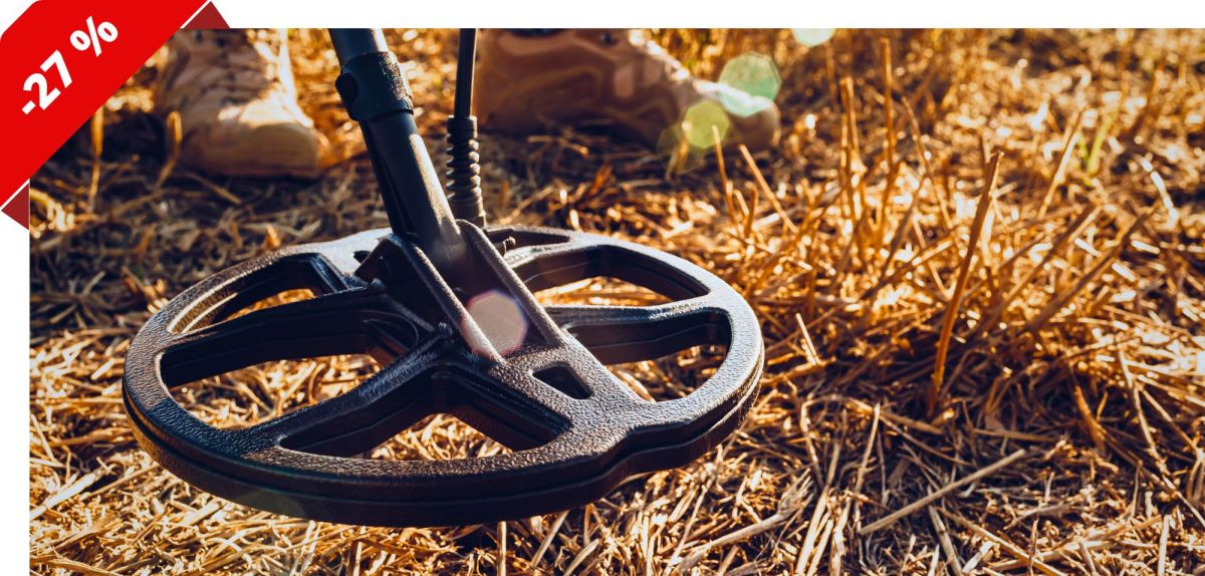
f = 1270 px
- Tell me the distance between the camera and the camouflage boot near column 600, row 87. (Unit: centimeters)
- Around 102.9cm.
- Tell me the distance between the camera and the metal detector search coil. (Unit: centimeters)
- Around 52.3cm.
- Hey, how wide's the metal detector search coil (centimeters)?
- Around 26.2cm.
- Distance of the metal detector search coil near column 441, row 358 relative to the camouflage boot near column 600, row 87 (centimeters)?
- Around 54.4cm.
